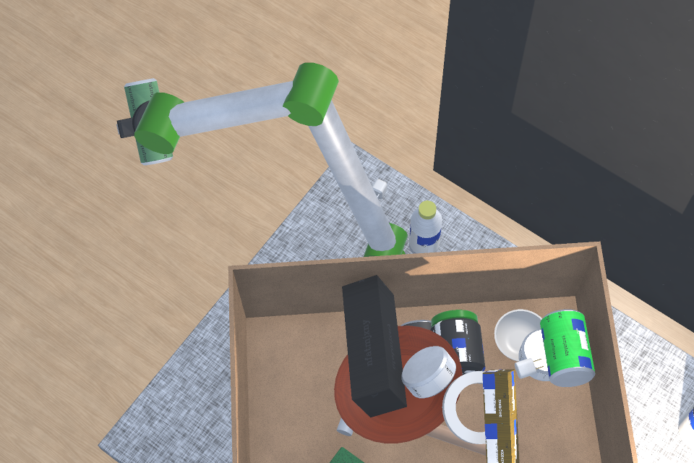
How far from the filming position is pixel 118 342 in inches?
108.63

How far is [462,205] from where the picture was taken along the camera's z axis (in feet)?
9.495

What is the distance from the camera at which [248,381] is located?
2.014 metres

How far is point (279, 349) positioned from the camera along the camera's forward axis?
2.038m

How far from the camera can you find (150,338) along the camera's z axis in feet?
9.063

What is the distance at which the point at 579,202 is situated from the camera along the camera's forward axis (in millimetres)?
2598

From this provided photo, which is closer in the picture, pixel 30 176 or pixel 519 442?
pixel 519 442

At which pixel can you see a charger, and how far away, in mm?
(379, 188), 2136 mm

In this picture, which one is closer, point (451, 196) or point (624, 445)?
point (624, 445)

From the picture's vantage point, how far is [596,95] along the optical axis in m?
2.235

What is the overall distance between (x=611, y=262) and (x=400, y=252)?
89.2 cm

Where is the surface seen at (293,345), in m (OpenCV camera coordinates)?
(-0.093, 0.199, 2.041)

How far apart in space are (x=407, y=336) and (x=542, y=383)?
262 mm

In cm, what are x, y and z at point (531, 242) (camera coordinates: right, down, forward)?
(45.1, 2.7, 284.8)

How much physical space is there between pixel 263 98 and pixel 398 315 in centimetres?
58.8

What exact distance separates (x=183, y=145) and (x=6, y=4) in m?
0.678

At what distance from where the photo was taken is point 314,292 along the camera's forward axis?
1978mm
